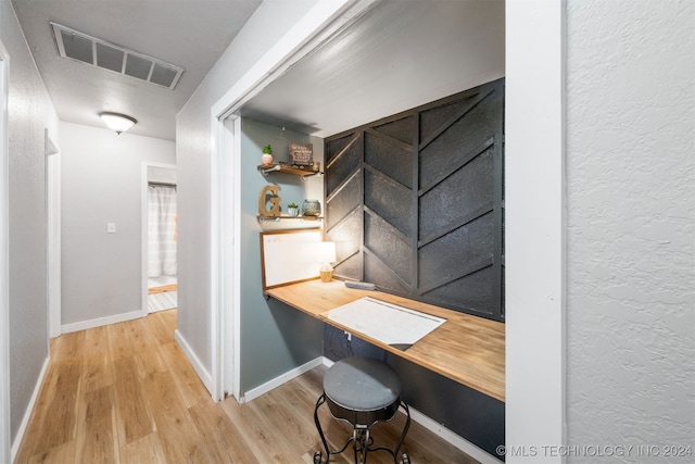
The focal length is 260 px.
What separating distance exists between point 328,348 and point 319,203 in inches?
50.5

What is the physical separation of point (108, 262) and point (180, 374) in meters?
2.01

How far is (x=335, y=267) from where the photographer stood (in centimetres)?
231

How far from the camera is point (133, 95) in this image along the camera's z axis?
88.6 inches

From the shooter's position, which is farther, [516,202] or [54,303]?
[54,303]

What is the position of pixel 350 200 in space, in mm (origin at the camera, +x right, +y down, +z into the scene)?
(23, -263, 2178)

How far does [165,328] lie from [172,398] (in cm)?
147

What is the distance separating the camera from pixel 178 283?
8.89ft

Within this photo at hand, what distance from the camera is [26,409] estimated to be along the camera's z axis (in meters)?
1.62

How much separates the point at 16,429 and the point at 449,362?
2.33 meters

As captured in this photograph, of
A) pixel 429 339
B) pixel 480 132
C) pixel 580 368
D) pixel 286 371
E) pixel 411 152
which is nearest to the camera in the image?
pixel 580 368

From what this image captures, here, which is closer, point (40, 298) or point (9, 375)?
point (9, 375)

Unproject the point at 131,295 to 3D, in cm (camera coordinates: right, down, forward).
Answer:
(-275, 80, 333)

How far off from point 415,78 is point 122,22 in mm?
1628

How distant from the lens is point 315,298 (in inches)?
69.4

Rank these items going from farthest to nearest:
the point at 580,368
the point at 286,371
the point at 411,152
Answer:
the point at 286,371, the point at 411,152, the point at 580,368

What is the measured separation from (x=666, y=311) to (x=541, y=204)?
23 centimetres

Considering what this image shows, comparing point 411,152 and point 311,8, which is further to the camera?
point 411,152

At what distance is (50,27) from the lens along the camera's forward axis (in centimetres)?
147

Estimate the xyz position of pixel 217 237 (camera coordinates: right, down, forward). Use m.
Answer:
(-0.91, 0.04, 1.83)

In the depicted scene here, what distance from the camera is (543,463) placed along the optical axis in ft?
1.65

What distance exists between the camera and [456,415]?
4.92 feet

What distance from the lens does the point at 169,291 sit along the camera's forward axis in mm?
4496
